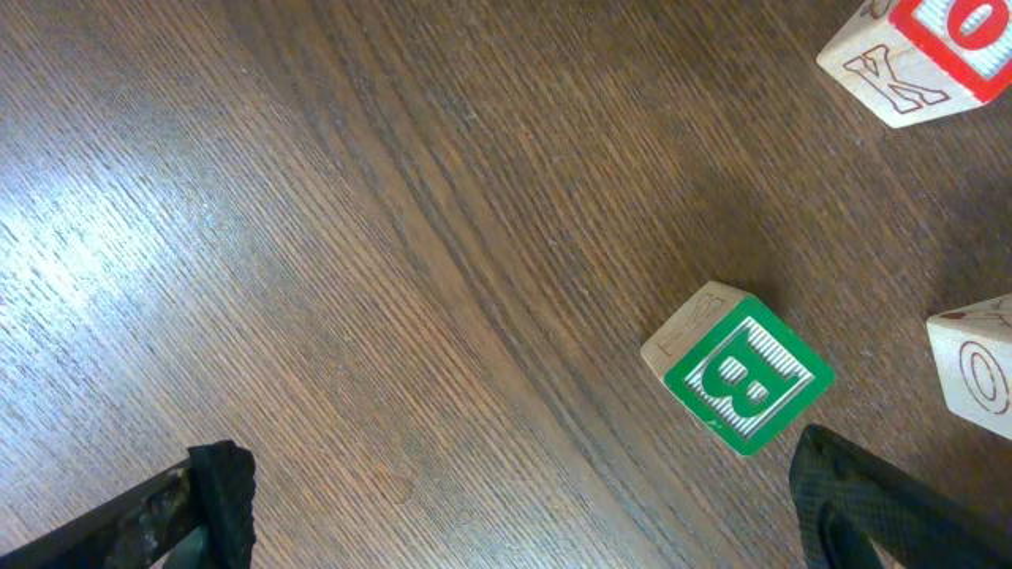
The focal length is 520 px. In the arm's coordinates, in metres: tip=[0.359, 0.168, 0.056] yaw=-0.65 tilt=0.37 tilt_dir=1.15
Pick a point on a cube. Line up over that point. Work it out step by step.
Cube: at (968, 331)
Where the gripper would land: (521, 377)
Gap right in the image ≈ 0.115 m
Gap up in the image ≈ 0.020 m
Image right, in the arm's axes = (cos(yaw), sin(yaw)) = (cos(-0.65), sin(-0.65)) = (0.796, -0.605)
Image up, in the arm's axes = (-sin(yaw), cos(yaw)) = (0.605, 0.796)
Move = gap right × image right + gap up × image up = 0.115 × (0.796, -0.605) + 0.020 × (0.605, 0.796) = (0.104, -0.054) m
Target = tip + move = (0.359, 0.168) + (0.104, -0.054) = (0.463, 0.114) m
Length of the move = √(0.104² + (-0.054)²) = 0.117 m
Lined up already (within 0.02 m)? 0.117 ≥ 0.02, so no
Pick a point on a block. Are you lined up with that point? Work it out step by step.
Block: at (919, 54)
Where the gripper would land: (521, 377)
Gap right in the image ≈ 0.088 m
Gap up in the image ≈ 0.083 m
Image right, in the arm's axes = (cos(yaw), sin(yaw)) = (cos(-0.65), sin(-0.65)) = (0.796, -0.605)
Image up, in the arm's axes = (-sin(yaw), cos(yaw)) = (0.605, 0.796)
Move = gap right × image right + gap up × image up = 0.088 × (0.796, -0.605) + 0.083 × (0.605, 0.796) = (0.120, 0.013) m
Target = tip + move = (0.359, 0.168) + (0.120, 0.013) = (0.479, 0.181) m
Length of the move = √(0.120² + 0.013²) = 0.121 m
Lined up (within 0.02 m)? 0.121 ≥ 0.02, so no
